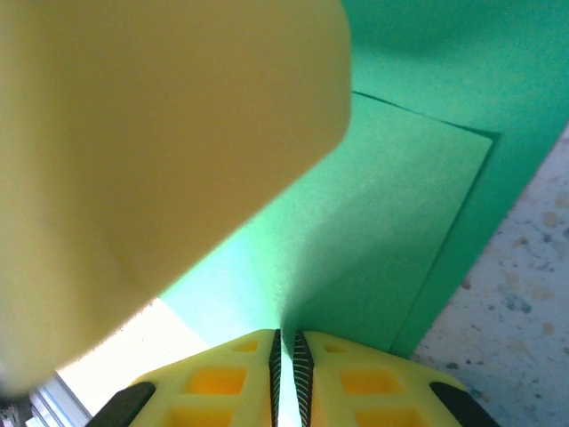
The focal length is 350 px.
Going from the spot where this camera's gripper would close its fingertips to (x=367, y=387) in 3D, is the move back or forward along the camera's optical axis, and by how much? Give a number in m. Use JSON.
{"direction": "back", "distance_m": 0.023}

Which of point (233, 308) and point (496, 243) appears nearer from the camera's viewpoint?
point (496, 243)

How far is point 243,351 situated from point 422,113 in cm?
6.1

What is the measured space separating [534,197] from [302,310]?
0.056m

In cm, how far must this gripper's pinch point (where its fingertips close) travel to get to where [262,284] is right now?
1.8

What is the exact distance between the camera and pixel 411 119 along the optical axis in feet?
0.204

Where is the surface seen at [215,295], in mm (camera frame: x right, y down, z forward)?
(-22, 25, 109)

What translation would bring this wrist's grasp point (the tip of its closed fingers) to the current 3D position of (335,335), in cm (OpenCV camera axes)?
(1.1, -0.6, -0.9)

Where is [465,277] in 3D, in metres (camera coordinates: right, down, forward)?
(0.034, 0.011, 0.065)

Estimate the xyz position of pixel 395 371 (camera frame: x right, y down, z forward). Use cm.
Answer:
(2.1, 3.0, 6.7)

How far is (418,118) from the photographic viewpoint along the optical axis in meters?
0.061

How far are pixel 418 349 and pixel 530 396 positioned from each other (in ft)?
0.066

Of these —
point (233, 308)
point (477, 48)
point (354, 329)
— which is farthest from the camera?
point (233, 308)

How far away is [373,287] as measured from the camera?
0.076 m

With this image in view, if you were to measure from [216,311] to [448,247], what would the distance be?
0.074 metres

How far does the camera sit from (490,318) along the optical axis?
6.4 cm

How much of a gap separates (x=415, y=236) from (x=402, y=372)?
0.026 metres

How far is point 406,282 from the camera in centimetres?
7.1

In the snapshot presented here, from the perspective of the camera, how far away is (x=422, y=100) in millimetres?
60

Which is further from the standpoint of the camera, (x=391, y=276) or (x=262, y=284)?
(x=262, y=284)

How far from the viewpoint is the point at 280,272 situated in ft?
0.298

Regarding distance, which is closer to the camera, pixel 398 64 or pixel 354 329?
pixel 398 64

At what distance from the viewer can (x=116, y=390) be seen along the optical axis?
17.7 cm

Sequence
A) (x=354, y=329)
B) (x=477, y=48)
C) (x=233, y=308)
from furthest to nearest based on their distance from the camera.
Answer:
(x=233, y=308) → (x=354, y=329) → (x=477, y=48)

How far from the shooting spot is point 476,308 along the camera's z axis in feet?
0.213

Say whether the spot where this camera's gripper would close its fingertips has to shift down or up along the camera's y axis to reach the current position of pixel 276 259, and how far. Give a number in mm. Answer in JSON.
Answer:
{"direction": "up", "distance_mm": 24}

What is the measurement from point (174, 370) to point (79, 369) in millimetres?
179
